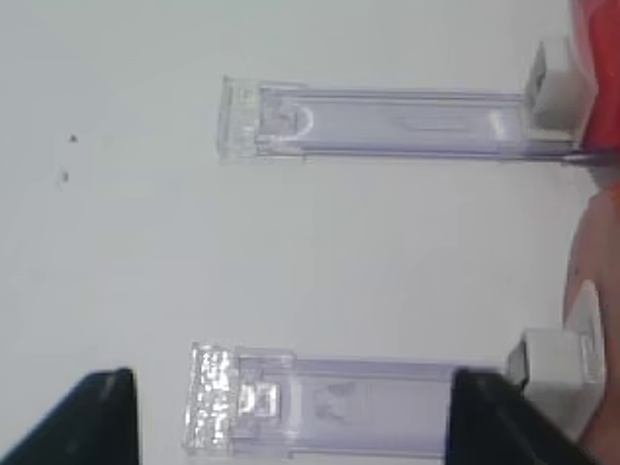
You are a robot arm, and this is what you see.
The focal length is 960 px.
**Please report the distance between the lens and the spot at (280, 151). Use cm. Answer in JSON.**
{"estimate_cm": 40.0}

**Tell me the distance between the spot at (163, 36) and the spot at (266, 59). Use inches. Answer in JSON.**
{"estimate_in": 2.0}

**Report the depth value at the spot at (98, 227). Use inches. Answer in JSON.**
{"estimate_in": 15.0}

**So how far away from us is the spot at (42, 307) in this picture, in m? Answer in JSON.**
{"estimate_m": 0.361}

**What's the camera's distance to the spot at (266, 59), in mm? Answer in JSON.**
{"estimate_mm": 429}

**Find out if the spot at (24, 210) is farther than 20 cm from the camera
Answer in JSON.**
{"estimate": true}

